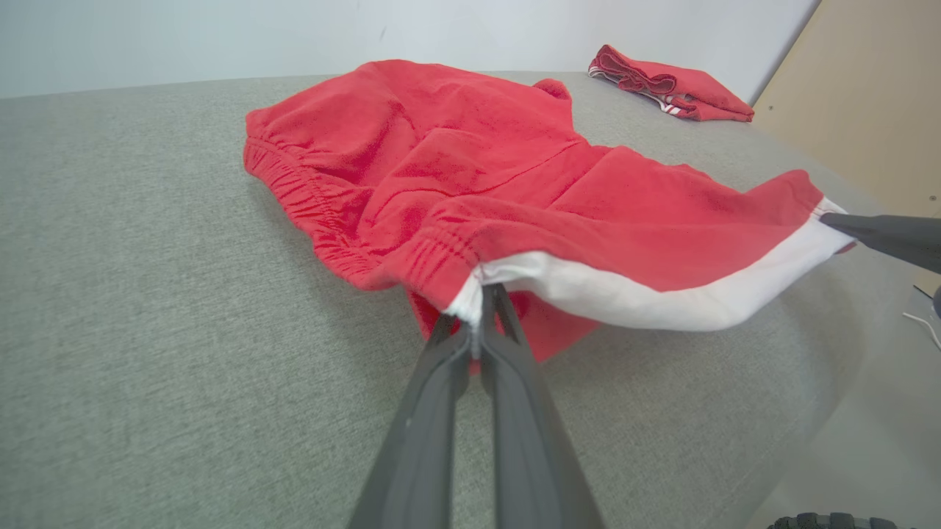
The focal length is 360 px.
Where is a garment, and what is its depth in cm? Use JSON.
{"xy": [470, 169], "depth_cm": 23.8}
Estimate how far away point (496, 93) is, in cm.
31.2
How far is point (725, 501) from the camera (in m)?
0.160
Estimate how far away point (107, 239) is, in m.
0.166
